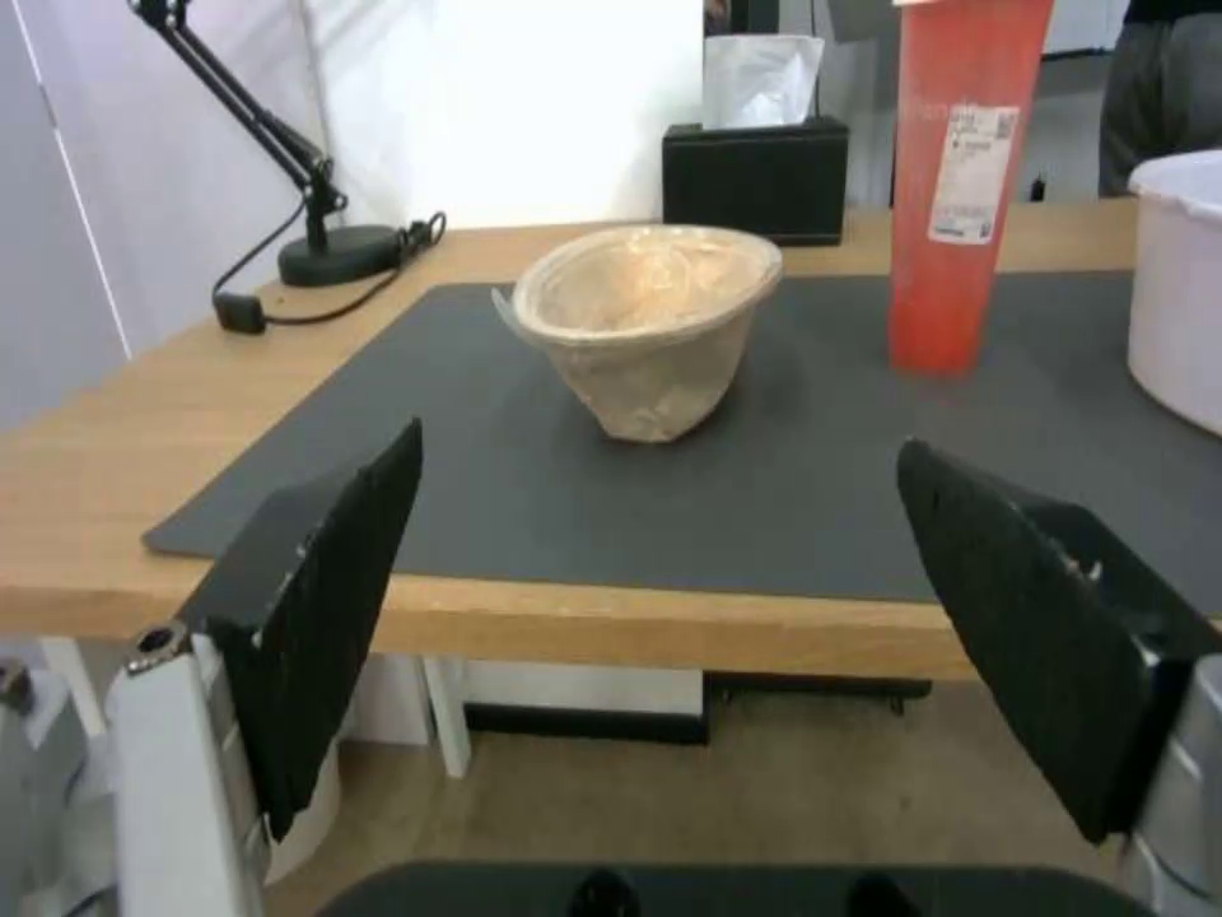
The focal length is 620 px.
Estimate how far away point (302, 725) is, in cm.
8.6
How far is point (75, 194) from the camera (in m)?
0.898
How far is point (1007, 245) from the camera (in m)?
0.628
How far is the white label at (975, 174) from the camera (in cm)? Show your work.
Actual span: about 3.8 cm
Edge pixels: (940, 167), (1005, 180)
Span in pixels = sqrt((1005 - 940)^2 + (180 - 167)^2) = 66 px
Depth = focal length * actual span / span in pixels = 620 * 3.8 / 66 = 35.7 cm
